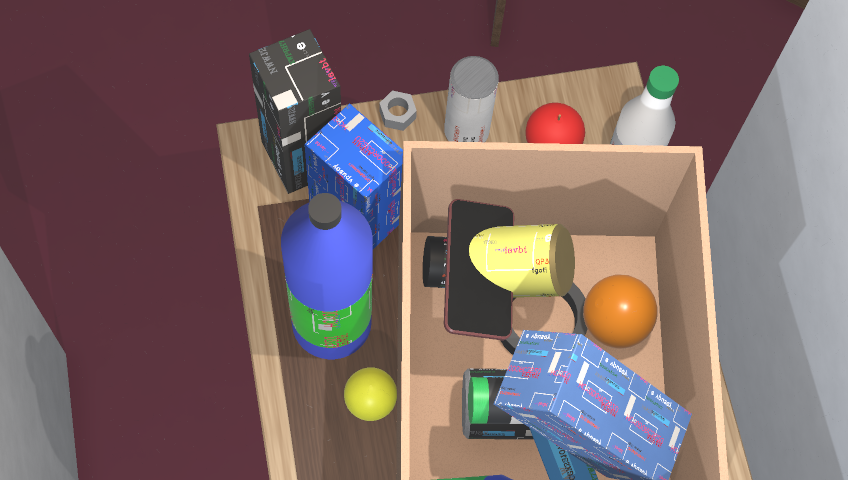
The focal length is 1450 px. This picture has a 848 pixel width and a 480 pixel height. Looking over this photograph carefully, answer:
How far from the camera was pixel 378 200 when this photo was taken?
152.3 centimetres

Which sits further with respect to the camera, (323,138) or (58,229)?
(58,229)

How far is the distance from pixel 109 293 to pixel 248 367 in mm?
265

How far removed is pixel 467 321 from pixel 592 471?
19.8 centimetres

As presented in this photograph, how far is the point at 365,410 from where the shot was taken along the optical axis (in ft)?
4.98

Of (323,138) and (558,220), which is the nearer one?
(323,138)

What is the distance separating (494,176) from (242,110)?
1101 mm

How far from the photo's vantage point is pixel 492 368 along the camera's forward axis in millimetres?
1585

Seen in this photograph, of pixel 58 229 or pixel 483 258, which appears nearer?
pixel 483 258

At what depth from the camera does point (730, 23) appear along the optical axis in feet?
8.62

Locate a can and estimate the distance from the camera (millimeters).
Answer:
(470, 100), 1575 millimeters

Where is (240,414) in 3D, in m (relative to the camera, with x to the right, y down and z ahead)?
(-0.293, 0.279, 2.314)

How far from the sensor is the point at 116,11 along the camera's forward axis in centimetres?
258.8

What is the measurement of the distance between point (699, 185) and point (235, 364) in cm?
110.5

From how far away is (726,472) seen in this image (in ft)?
4.36

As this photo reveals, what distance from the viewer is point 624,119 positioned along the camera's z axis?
154.9 cm

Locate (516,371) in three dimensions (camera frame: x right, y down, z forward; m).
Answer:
(0.086, 0.122, 1.346)

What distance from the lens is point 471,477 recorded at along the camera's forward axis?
1471 millimetres
